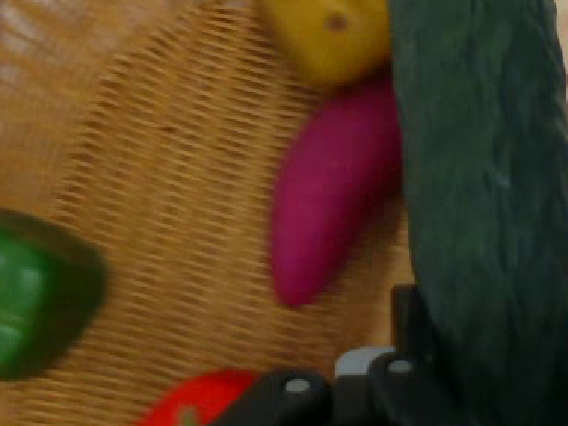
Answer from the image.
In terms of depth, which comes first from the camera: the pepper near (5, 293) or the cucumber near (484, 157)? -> The cucumber, I think.
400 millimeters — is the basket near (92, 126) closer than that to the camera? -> No
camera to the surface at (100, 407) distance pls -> Roughly 443 millimeters.
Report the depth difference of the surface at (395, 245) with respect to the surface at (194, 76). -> -69 millimeters, approximately.
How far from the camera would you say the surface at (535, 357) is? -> 154 millimeters.
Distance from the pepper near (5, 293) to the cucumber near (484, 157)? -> That's roughly 282 millimeters.
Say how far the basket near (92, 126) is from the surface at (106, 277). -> I get 83 millimeters.
